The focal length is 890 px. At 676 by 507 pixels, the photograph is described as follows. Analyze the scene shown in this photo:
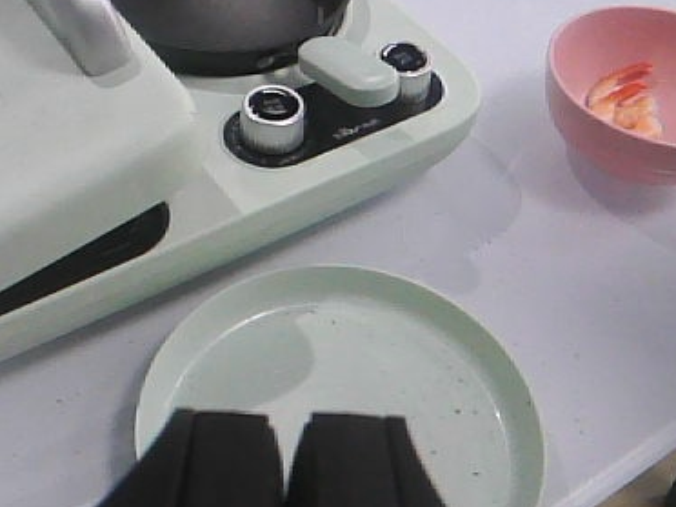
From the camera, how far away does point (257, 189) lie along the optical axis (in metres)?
0.44

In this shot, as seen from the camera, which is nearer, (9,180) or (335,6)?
(9,180)

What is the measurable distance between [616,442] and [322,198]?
18.6 centimetres

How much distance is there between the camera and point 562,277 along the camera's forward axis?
501 millimetres

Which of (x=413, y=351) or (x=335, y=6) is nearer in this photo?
(x=413, y=351)

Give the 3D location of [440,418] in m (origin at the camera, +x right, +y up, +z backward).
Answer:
(0.049, -0.079, -0.427)

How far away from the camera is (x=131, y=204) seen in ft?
1.25

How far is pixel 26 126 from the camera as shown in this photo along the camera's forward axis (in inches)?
14.69

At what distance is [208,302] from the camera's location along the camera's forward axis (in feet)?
1.44

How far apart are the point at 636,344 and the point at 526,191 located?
117 millimetres

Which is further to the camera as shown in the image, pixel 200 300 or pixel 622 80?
pixel 622 80

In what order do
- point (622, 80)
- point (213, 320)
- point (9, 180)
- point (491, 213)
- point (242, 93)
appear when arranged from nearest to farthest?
point (9, 180) → point (213, 320) → point (242, 93) → point (491, 213) → point (622, 80)

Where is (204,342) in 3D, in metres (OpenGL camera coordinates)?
(-0.066, -0.044, -0.437)

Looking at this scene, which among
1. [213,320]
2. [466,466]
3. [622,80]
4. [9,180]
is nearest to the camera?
[9,180]

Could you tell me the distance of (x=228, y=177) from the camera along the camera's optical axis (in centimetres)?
44.5

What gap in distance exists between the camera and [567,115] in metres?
0.52

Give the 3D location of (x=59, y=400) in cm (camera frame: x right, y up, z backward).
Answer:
(-13.3, -7.0, -41.8)

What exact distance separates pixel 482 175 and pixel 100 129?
0.26 metres

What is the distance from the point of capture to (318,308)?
0.46 meters

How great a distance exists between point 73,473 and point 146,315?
0.09m

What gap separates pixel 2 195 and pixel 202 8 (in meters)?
0.23

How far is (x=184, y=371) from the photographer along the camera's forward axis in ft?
1.40

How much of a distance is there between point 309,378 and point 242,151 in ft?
0.40
